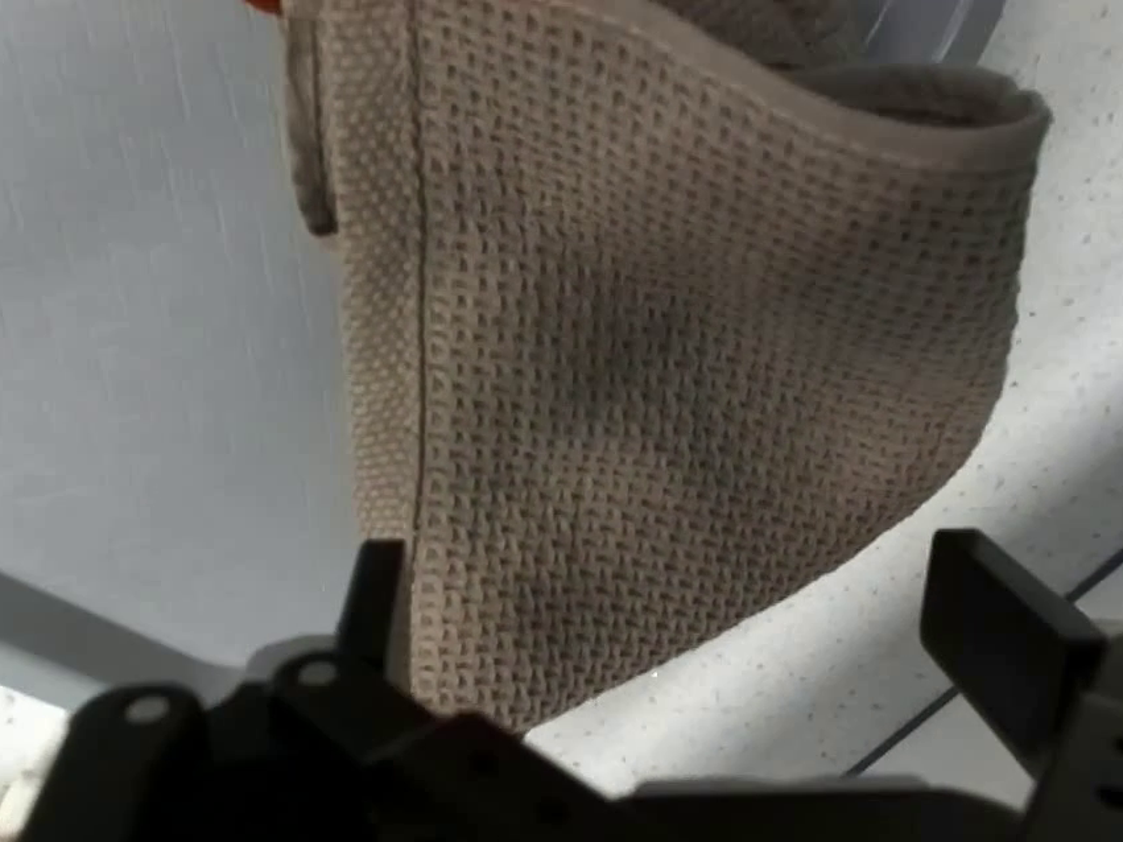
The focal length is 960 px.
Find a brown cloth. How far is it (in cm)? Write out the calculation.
Location: (673, 222)
Opposite edges: (346, 364), (1003, 364)
Apparent size = 1003 - 346 = 657 px
Physical size ~ 13.8 cm
Depth = focal length * physical size / apparent size = 960 * 13.8 / 657 = 20.2 cm
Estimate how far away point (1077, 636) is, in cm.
11.9
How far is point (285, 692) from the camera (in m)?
0.107
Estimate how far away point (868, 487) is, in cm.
23.3
